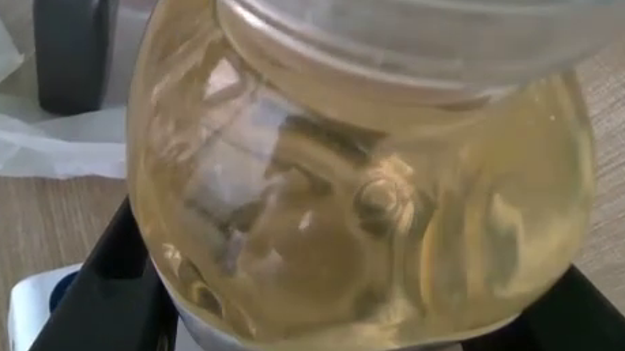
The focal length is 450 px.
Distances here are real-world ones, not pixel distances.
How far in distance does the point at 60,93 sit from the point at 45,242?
8.8cm

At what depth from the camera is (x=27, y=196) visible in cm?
20.1

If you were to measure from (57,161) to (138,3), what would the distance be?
145 mm

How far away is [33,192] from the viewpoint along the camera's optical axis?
7.99 inches

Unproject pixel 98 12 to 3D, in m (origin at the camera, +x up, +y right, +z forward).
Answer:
(0.078, -0.102, 0.201)

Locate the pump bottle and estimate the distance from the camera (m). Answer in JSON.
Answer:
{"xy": [75, 15], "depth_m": 0.198}

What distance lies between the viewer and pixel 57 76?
224mm

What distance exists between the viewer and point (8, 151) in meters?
0.201

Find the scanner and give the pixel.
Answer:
(34, 316)

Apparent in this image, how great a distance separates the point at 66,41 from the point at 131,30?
7.6 centimetres

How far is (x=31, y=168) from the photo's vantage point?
0.675 ft

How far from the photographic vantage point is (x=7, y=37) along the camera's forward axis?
23.4cm

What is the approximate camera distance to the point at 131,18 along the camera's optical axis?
0.286 meters

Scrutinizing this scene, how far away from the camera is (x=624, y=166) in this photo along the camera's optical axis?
0.994ft

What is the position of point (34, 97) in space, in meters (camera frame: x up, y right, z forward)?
(0.043, -0.152, 0.227)

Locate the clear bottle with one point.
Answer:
(360, 206)

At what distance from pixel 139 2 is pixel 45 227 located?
0.179 metres
